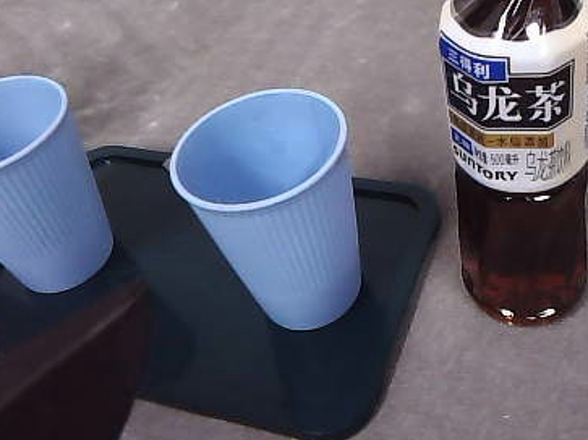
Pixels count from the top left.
The lateral correction needed for the bottle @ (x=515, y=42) is to the right.
The lateral correction needed for the tray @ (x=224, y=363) is to the left.
In the tool frame, the up-or-down offset from the tool line to the bottle is 5 millimeters up.
In the pointing direction, the distance still to close between the jaws and the bottle is 152 millimeters.
From where the picture was taken, the tray is about 376 millimeters away.
